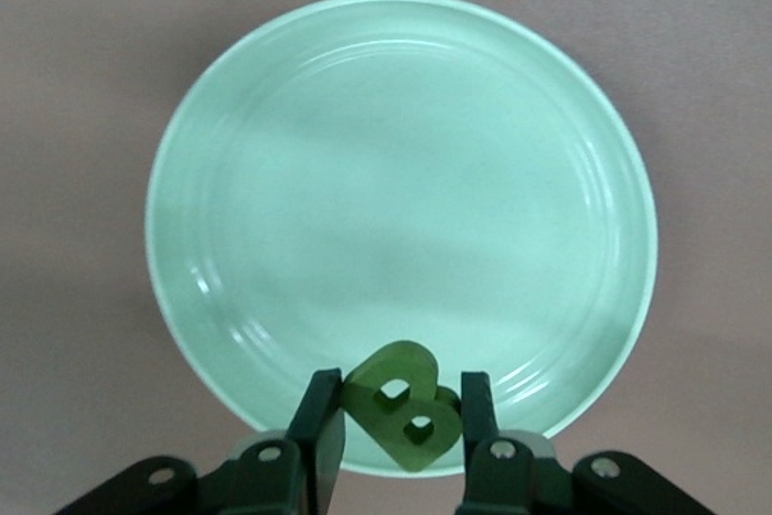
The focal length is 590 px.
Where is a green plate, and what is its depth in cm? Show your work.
Location: (393, 166)
Edges: (146, 207), (653, 217)
Size in the image = sqrt((653 - 146)^2 + (217 - 207)^2) = 507 px
Real size ≈ 19.2 cm
Distance = focal length * real size / size in the image = 590 * 19.2 / 507 = 22.3 cm
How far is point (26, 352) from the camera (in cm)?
27.7
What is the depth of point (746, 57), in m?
0.223
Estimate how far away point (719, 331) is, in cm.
25.1
